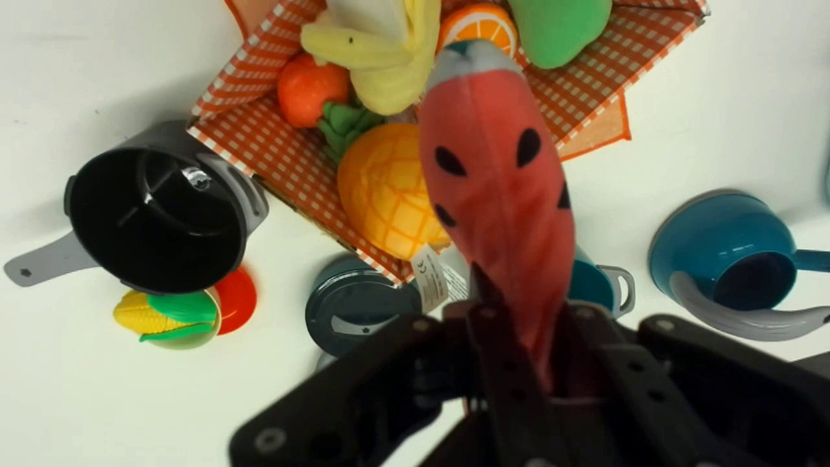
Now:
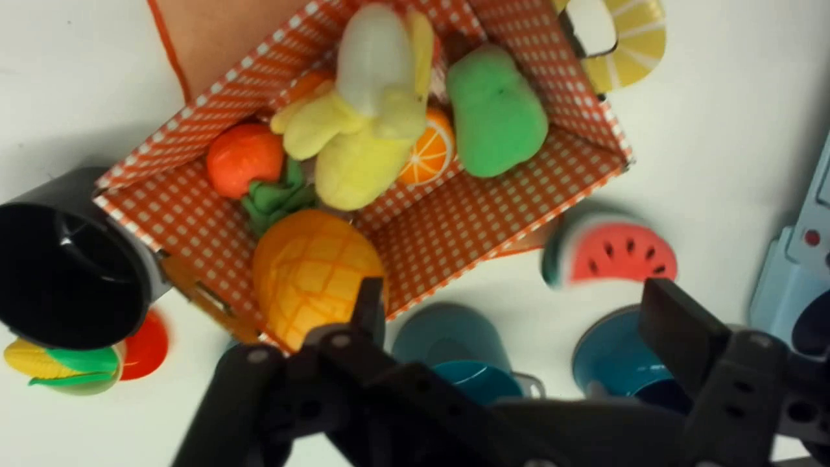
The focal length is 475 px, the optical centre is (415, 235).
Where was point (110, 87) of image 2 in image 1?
[173, 38]
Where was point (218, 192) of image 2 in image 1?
[291, 124]
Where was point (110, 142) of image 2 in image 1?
[177, 95]
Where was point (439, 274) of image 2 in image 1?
hidden
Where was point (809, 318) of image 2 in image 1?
out of view
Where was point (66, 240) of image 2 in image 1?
[149, 196]
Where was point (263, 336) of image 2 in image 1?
[359, 250]
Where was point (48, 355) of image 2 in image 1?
[153, 309]
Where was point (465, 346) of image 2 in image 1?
hidden
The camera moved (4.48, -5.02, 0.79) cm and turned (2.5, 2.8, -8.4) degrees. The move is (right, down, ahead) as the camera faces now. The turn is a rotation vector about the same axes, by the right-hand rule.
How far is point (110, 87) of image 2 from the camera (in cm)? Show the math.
Match in image 1: (173, 38)
Lens distortion: small
With the camera's turn undone = (173, 38) rotated by (-2.5, -2.8, 8.4) degrees = (178, 22)
Disparity in x = 178 - 110 = 68 px
Pixels from centre = 178 - 415 = -237 px
Depth = (focal length × move right - pixels from centre × move ahead) / disparity = (475 × 4.48 - (-237) × 0.79) / 68 = (2128 - (-187.23)) / 68 = 2315.23 / 68 = 34.0 cm
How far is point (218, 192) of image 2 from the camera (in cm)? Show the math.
Match in image 1: (291, 124)
Lens distortion: small
With the camera's turn undone = (291, 124) rotated by (-2.5, -2.8, 8.4) degrees = (284, 126)
Disparity in x = 284 - 218 = 66 px
Pixels from centre = 284 - 415 = -131 px
Depth = (focal length × move right - pixels from centre × move ahead) / disparity = (475 × 4.48 - (-131) × 0.79) / 66 = (2128 - (-103.49)) / 66 = 2231.49 / 66 = 33.8 cm
